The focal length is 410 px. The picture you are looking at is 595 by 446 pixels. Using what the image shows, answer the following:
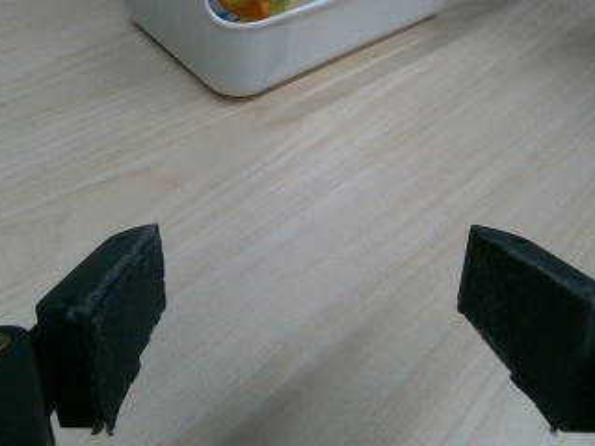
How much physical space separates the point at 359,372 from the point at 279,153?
118 millimetres

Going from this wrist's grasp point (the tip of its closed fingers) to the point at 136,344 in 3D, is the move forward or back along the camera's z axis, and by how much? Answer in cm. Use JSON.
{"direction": "back", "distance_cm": 3.7}

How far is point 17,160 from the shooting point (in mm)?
193

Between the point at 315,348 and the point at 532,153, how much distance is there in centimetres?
17.7

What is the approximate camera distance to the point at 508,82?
27.9cm

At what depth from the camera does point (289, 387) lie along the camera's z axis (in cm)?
14.9

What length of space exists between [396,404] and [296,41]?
185 millimetres

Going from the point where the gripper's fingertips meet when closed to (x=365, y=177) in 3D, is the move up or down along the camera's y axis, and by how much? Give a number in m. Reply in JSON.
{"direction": "up", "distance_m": 0.031}

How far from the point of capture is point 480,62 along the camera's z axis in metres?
0.29

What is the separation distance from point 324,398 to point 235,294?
0.05 meters

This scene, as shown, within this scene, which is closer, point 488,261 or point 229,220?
point 488,261

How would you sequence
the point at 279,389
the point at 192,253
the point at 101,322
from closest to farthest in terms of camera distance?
the point at 101,322, the point at 279,389, the point at 192,253

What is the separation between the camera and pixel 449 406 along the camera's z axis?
15.3 centimetres

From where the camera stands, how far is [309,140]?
0.23 m

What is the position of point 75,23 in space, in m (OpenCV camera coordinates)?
(-0.151, -0.136, 0.264)

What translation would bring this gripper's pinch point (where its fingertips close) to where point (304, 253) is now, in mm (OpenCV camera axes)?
(-1, 6, 69)

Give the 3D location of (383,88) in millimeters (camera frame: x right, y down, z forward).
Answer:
(55, -86, 260)

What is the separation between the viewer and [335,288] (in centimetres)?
17.5

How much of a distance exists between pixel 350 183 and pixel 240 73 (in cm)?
8.3

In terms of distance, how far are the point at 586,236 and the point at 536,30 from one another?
7.90 inches

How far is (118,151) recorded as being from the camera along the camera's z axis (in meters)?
0.20

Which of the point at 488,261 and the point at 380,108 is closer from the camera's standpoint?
the point at 488,261

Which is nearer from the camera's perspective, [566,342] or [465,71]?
[566,342]

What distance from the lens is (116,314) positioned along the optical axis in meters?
0.07

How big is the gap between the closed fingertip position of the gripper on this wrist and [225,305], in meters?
0.07

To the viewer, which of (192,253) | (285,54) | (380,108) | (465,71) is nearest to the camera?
(192,253)

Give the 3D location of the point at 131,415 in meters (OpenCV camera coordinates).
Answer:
(-0.058, 0.067, 0.136)
